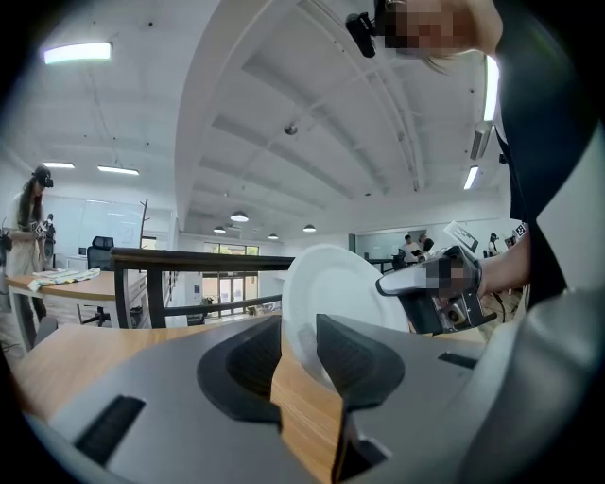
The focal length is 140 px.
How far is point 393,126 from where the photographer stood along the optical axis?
2.113m

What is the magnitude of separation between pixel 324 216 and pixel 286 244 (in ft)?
8.564

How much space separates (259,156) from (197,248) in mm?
6186

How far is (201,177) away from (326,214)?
19.031 ft

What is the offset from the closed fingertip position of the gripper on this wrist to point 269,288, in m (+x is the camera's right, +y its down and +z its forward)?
(-1.776, 2.503, 7.653)

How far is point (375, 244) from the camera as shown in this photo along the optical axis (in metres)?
6.677

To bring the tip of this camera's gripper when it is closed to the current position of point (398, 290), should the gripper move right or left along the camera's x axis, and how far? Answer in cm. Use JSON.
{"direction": "right", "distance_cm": 10.6}

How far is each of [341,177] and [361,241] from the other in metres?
3.644

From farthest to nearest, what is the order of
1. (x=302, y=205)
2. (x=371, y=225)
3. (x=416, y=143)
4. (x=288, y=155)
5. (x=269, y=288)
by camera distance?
(x=269, y=288)
(x=302, y=205)
(x=371, y=225)
(x=288, y=155)
(x=416, y=143)

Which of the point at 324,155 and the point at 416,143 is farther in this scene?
the point at 324,155

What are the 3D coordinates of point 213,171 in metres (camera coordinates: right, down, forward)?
(-2.865, -2.342, 3.955)

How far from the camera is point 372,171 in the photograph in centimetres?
427.1

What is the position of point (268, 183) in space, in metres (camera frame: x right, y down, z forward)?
(-1.213, -2.235, 5.076)

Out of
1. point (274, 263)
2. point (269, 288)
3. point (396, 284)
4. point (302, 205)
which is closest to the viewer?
point (396, 284)

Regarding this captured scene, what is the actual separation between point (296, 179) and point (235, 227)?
14.104ft

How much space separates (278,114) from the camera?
2430 mm

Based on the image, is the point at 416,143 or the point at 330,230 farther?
the point at 330,230

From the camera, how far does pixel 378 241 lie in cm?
659.0

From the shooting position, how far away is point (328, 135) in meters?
2.797

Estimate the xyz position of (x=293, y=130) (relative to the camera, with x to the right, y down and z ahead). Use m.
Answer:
(-0.123, -1.766, 1.909)

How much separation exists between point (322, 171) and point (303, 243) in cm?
426.2

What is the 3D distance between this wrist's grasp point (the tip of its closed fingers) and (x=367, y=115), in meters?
3.748

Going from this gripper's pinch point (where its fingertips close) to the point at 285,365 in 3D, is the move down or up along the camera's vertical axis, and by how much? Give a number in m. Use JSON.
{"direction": "down", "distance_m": 0.240}

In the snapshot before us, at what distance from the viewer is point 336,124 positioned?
2614 millimetres

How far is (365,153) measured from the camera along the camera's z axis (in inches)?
136.73

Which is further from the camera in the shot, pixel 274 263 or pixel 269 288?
pixel 269 288

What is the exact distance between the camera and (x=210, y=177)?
4240 millimetres
